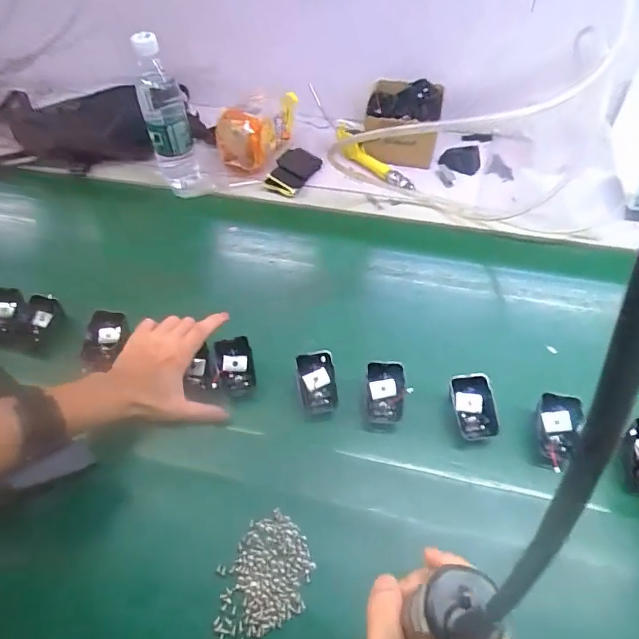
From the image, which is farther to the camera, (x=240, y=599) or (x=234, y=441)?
(x=234, y=441)

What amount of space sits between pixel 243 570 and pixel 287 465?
0.107m

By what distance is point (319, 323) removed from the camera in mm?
836

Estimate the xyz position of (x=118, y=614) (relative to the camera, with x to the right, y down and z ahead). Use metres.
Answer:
(-0.181, 0.266, 0.411)

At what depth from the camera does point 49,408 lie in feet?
1.409

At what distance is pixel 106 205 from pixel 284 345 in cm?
40.4

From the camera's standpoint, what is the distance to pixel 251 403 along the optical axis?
0.548m

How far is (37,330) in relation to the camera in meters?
0.592

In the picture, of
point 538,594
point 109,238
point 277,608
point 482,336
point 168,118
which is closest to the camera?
point 277,608

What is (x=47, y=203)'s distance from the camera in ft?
2.625

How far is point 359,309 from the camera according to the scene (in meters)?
0.801

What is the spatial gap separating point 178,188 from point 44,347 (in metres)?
0.361

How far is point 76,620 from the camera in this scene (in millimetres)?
402

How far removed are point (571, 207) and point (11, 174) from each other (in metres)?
0.932

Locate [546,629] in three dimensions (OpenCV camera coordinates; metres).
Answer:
(0.222, 0.303, 0.447)

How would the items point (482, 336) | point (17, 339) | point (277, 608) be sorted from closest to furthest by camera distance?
1. point (277, 608)
2. point (17, 339)
3. point (482, 336)

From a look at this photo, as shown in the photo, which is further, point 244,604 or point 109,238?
point 109,238

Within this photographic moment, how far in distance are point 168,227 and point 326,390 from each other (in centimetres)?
46.5

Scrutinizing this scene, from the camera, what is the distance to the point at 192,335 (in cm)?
51.7

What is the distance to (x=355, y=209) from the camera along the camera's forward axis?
2.482 ft

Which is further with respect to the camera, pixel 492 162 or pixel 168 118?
pixel 492 162

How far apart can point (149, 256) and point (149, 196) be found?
0.112m

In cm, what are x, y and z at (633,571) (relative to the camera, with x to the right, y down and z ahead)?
(30.0, 24.1, 43.7)
